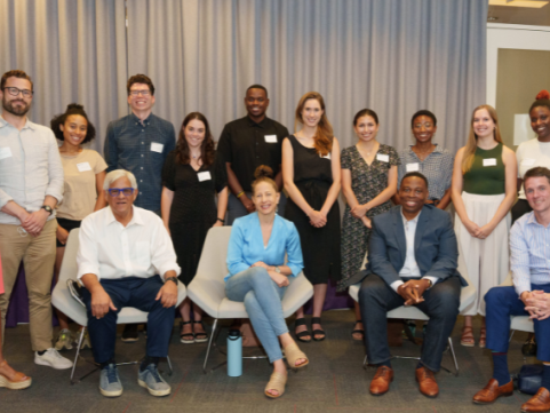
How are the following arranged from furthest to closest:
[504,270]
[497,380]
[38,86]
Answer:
[38,86]
[504,270]
[497,380]

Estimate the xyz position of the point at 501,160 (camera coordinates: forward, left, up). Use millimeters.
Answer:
(3689, -1616, 327)

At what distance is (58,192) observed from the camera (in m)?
3.56

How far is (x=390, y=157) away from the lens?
4062 mm

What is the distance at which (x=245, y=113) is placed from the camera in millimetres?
4888

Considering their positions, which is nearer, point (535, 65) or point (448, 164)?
point (448, 164)

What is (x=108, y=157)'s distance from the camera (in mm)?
4186

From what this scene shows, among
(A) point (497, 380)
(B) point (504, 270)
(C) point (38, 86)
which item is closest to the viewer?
(A) point (497, 380)

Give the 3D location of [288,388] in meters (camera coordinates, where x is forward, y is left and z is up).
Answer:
(3.17, -0.08, -1.10)

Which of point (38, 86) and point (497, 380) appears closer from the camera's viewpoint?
point (497, 380)

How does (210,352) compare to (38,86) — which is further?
(38,86)

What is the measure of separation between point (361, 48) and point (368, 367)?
301 centimetres

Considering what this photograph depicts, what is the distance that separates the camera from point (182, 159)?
3916 mm

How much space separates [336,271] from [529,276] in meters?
1.49

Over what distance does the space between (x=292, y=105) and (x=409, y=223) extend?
2.00 meters

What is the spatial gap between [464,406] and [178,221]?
230 cm

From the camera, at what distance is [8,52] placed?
4600 millimetres

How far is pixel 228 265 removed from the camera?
346 cm

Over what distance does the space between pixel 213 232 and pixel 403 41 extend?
274 centimetres

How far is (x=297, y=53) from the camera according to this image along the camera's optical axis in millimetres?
4894

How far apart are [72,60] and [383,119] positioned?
2.88m

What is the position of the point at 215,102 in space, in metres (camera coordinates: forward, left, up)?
(4.83, 0.54, 0.95)

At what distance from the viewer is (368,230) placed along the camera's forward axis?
403 cm
